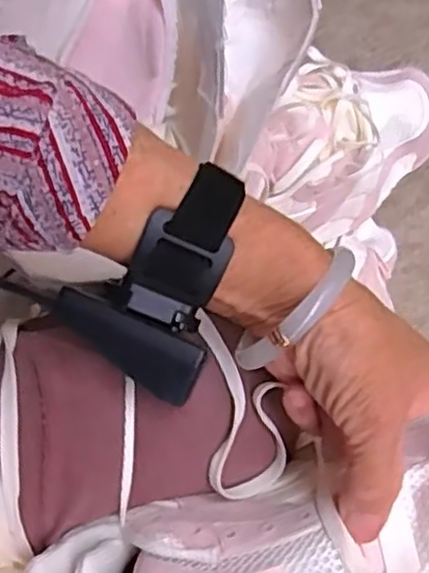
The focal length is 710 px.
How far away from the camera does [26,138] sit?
0.255 m

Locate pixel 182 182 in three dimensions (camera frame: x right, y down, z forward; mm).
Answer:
(-12, -40, 276)

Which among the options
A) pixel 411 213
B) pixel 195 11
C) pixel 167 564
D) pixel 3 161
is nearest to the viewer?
pixel 3 161

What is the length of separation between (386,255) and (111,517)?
1.351ft

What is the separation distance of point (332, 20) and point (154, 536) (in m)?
0.710

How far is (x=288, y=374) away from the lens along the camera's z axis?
0.318m

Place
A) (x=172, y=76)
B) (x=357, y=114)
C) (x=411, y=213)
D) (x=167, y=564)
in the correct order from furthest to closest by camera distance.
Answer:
(x=411, y=213) > (x=357, y=114) > (x=172, y=76) > (x=167, y=564)

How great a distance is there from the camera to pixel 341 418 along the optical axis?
0.919 ft

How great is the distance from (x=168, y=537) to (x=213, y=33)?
23.6 centimetres

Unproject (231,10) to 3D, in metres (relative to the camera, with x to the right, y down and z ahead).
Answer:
(0.010, -0.156, 0.405)

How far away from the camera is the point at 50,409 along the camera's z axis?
33.5 centimetres

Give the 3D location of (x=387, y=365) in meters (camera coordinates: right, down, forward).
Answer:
(0.068, 0.031, 0.277)

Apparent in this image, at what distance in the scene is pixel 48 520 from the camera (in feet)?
1.113

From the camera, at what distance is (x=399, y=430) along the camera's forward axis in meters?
0.275

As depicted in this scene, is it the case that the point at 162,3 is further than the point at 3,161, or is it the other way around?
the point at 162,3

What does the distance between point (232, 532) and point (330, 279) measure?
121 millimetres

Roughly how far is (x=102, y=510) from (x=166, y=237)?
0.145 metres

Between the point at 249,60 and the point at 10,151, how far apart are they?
0.200 metres

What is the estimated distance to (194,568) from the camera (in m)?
0.303

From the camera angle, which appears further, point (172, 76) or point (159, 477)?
point (172, 76)

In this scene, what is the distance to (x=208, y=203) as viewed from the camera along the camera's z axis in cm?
27.9

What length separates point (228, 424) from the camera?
331mm

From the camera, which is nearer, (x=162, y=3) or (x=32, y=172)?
(x=32, y=172)
